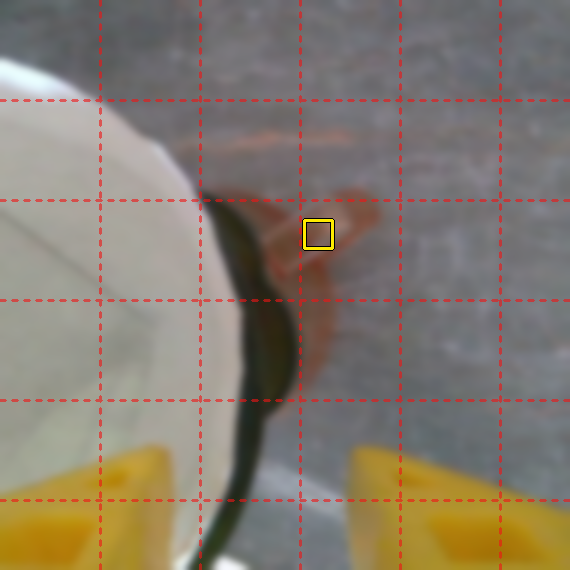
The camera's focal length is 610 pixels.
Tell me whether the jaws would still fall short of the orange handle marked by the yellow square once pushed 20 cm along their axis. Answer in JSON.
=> {"value": false}
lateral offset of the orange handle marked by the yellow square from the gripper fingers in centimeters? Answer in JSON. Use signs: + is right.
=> {"right_cm": 1.9}
